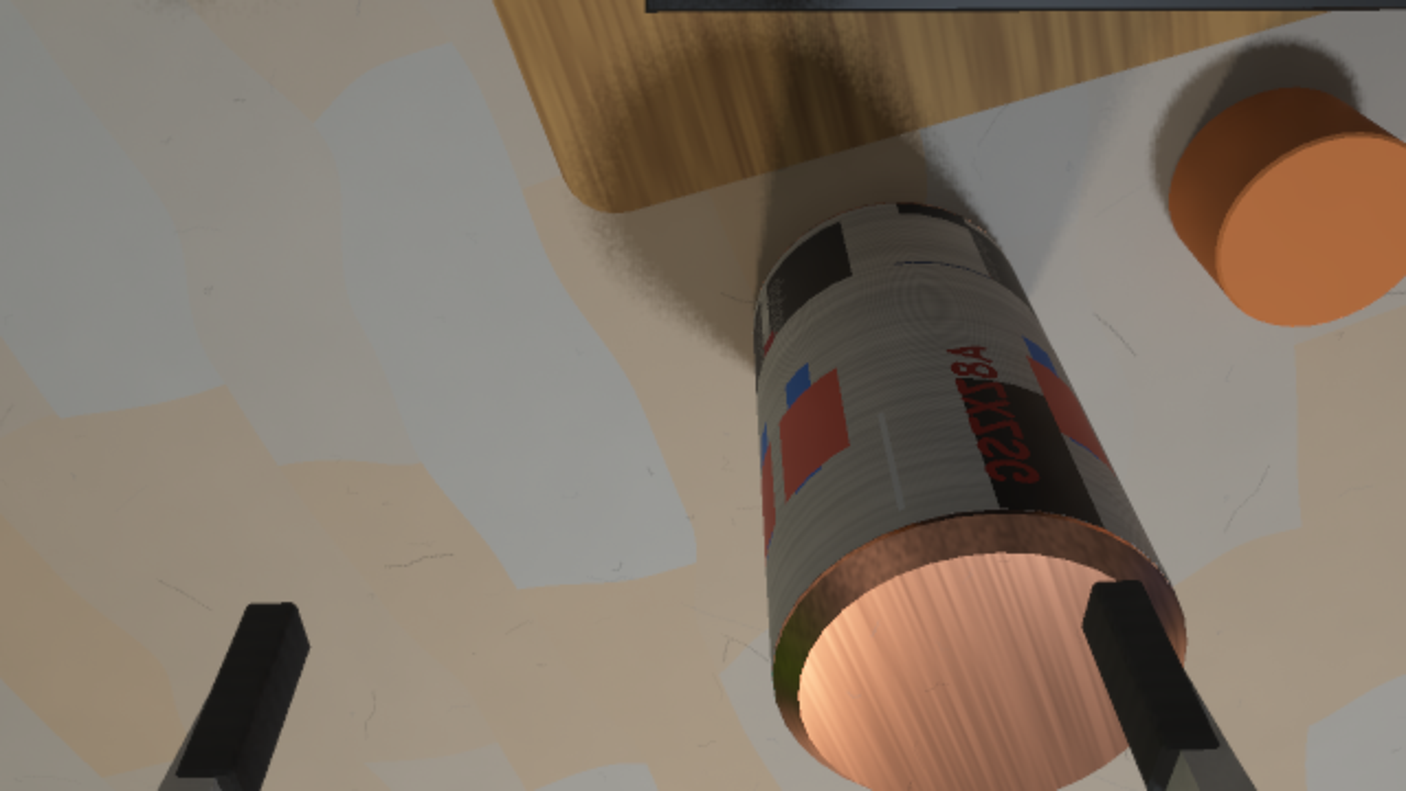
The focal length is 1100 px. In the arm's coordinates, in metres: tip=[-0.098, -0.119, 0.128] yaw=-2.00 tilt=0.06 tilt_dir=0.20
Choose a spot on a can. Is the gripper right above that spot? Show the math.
Can: at (934, 515)
Going straight down, the gripper lands at: (706, 188)
Error right in the picture ≈ 0.035 m
Error up in the picture ≈ -0.004 m
Picture right, in the arm's axes = (cos(yaw), sin(yaw)) = (cos(-2.00), sin(-2.00)) = (-0.416, -0.909)
Picture up, in the arm's axes = (-sin(yaw), cos(yaw)) = (0.909, -0.416)
Move = error right · picture right + error up · picture up = 0.035 · (-0.416, -0.909) + (-0.004) · (0.909, -0.416) = (-0.018, -0.030) m
Target = tip + move = (-0.098, -0.119) + (-0.018, -0.030) = (-0.116, -0.149) m
Length of the move = √((-0.018)² + (-0.030)²) = 0.035 m
Lined up (within 0.02 m)? 0.035 ≥ 0.02, so no
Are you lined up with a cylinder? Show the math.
Cylinder: at (1295, 207)
Going straight down, the gripper lands at: (706, 188)
Error right in the picture ≈ 0.122 m
Error up in the picture ≈ 0.007 m
Picture right, in the arm's axes = (cos(yaw), sin(yaw)) = (cos(-2.00), sin(-2.00)) = (-0.416, -0.909)
Picture up, in the arm's axes = (-sin(yaw), cos(yaw)) = (0.909, -0.416)
Move = error right · picture right + error up · picture up = 0.122 · (-0.416, -0.909) + 0.007 · (0.909, -0.416) = (-0.044, -0.114) m
Target = tip + move = (-0.098, -0.119) + (-0.044, -0.114) = (-0.142, -0.233) m
Length of the move = √((-0.044)² + (-0.114)²) = 0.122 m
Lined up (within 0.02 m)? 0.122 ≥ 0.02, so no
